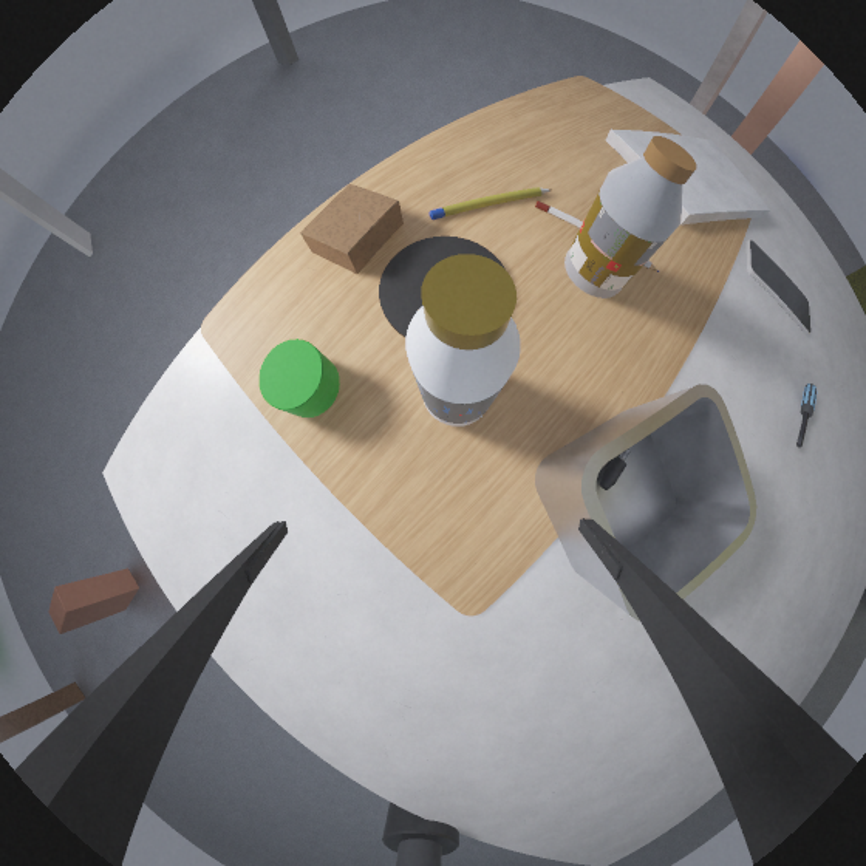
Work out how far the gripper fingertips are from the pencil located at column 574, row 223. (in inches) 11.5 inches
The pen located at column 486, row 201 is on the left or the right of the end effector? right
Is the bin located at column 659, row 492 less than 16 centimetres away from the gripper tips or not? no
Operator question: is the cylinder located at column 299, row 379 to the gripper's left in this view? yes
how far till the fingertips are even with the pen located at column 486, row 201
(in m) 0.195 metres
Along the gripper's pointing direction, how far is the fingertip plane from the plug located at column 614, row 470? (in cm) 10.4 centimetres
